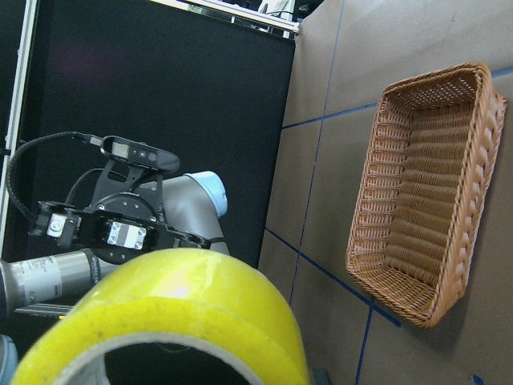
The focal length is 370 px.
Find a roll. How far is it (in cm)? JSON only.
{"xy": [198, 298], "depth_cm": 11.3}
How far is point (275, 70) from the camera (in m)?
1.427
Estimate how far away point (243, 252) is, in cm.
148.1
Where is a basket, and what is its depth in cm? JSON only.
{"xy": [437, 127], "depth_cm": 58.9}
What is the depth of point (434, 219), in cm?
56.6
